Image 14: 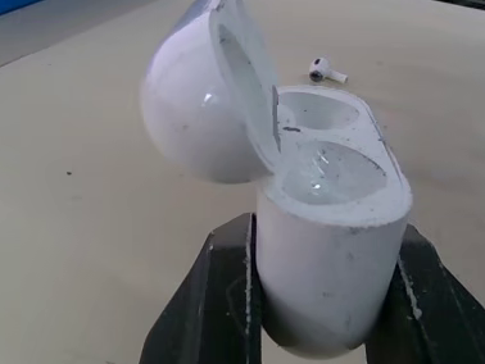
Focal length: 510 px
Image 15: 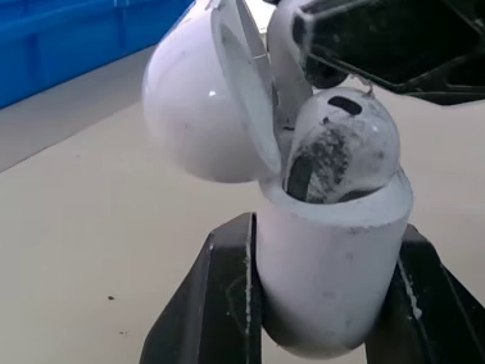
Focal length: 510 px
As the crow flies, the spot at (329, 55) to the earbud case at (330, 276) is 29 mm.
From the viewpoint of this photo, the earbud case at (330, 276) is 62 mm away.
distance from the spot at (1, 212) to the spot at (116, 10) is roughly 284 mm
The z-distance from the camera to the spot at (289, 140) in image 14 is 76 mm.
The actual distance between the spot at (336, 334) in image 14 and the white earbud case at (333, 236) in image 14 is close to 17 mm.
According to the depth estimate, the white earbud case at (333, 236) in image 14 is 62 mm from the camera.
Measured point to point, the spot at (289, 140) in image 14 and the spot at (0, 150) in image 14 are 222 mm apart.
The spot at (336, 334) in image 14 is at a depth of 70 mm.
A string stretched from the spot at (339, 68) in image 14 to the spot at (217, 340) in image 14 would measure 343 mm.
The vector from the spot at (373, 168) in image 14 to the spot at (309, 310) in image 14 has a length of 22 mm.
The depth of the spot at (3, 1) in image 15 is 365 mm.
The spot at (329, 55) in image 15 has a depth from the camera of 68 mm.
